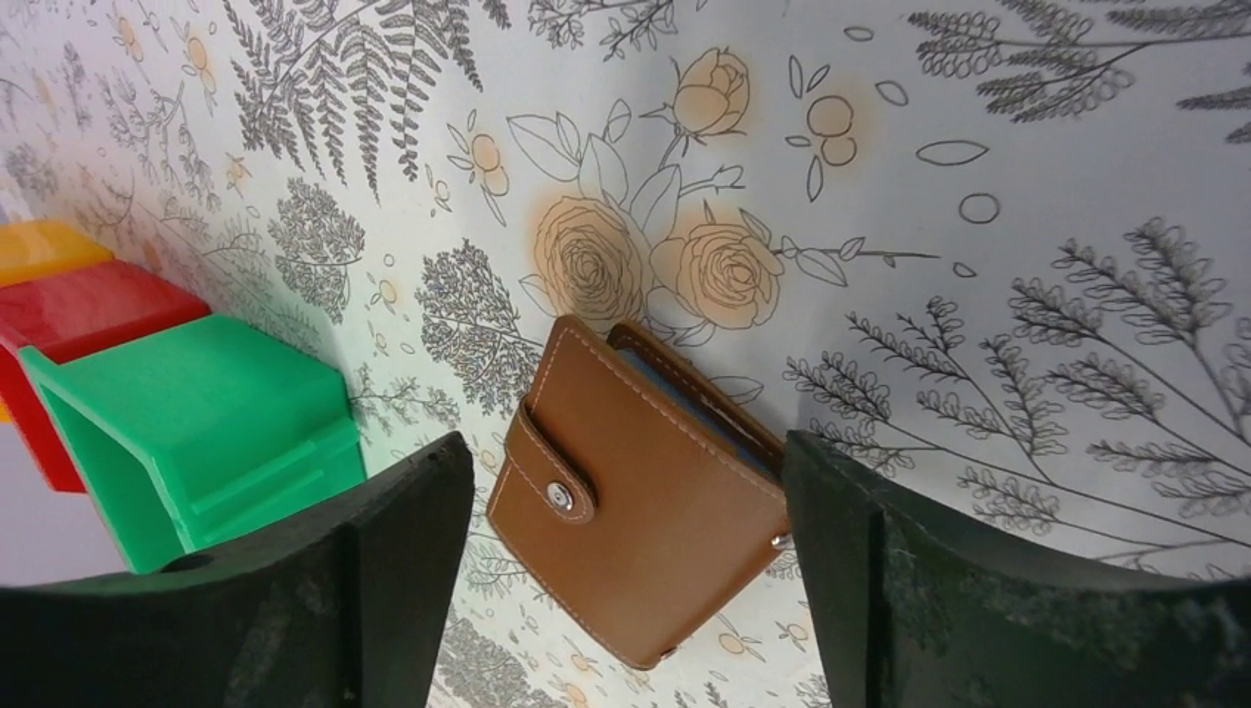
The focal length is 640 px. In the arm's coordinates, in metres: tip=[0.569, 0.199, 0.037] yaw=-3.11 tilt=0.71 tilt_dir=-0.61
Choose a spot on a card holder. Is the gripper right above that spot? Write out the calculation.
Card holder: at (636, 509)
Spot straight below the gripper: (648, 422)
Offset right in the picture ≈ -0.003 m
Offset up in the picture ≈ -0.028 m
Picture right, in the arm's axes = (cos(yaw), sin(yaw)) = (cos(-3.11), sin(-3.11)) = (-1.000, -0.032)
Picture up, in the arm's axes = (-sin(yaw), cos(yaw)) = (0.032, -1.000)
Move = offset right * picture right + offset up * picture up = -0.003 * (-1.000, -0.032) + (-0.028) * (0.032, -1.000) = (0.002, 0.028) m
Target = tip + move = (0.569, 0.199) + (0.002, 0.028) = (0.571, 0.227) m
Distance to move = sqrt(0.002^2 + 0.028^2) = 0.028 m
Lined up (within 0.02 m)? 0.028 >= 0.02, so no
